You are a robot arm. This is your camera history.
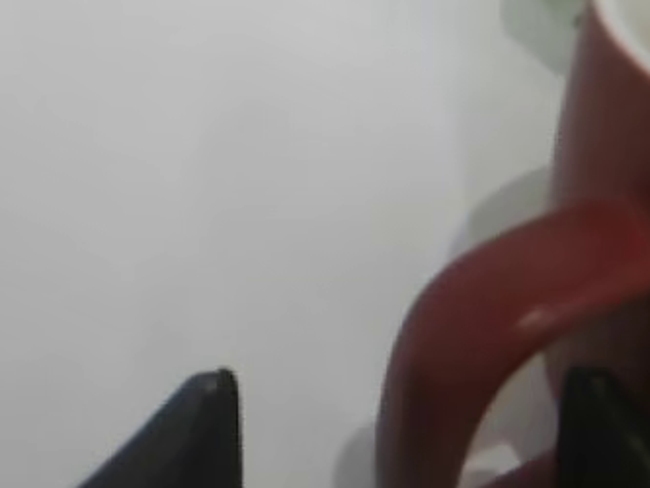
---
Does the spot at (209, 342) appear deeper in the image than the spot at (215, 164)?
No.

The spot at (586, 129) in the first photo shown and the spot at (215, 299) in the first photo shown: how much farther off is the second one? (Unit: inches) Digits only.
3.4

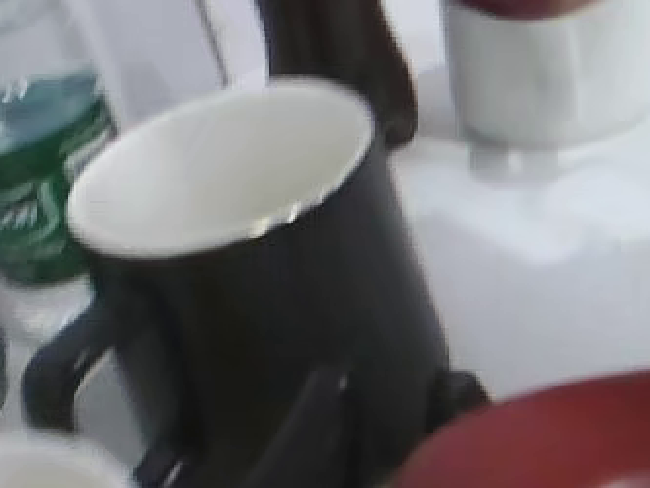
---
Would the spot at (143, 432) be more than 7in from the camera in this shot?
Yes.

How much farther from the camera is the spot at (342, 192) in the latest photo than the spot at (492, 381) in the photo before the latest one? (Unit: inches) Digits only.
4.2

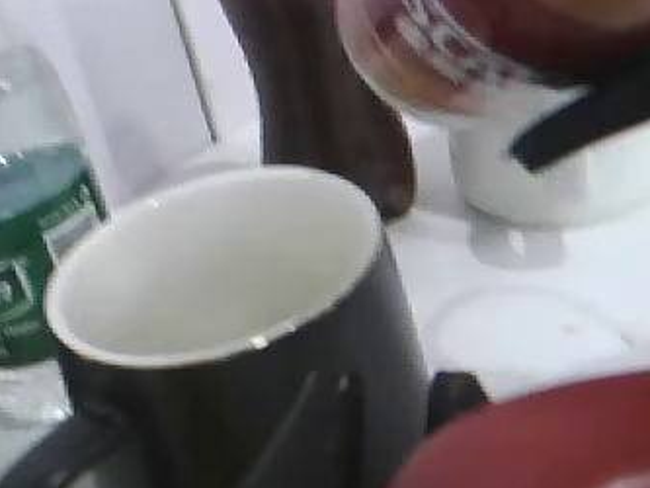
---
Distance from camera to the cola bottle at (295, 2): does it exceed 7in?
Yes.

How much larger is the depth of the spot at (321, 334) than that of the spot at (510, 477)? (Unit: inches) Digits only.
4.7

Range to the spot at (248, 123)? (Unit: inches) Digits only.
16.8

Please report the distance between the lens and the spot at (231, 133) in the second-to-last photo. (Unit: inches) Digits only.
10.0

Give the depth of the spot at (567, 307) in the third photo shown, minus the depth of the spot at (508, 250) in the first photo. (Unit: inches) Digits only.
7.4

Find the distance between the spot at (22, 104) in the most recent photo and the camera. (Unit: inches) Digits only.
10.1

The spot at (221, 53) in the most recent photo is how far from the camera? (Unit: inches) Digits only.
15.9

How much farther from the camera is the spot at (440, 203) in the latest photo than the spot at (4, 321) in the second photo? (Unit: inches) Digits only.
1.9

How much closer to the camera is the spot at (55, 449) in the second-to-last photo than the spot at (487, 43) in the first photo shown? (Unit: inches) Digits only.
3.8

